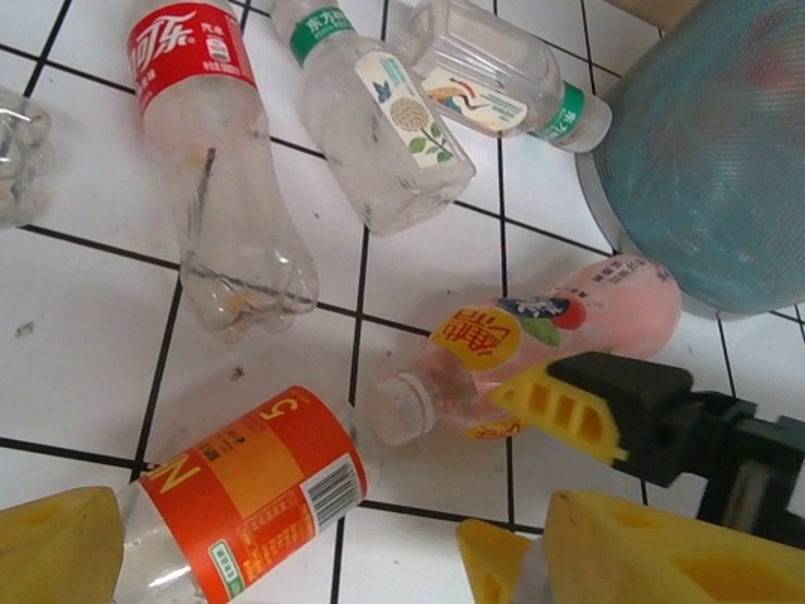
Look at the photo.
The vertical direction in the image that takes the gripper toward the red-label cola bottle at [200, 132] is up.
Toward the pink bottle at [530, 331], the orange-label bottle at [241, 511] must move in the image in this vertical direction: up.
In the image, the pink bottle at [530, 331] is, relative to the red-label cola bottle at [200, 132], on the right.
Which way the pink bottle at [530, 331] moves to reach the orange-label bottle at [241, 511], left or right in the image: left.
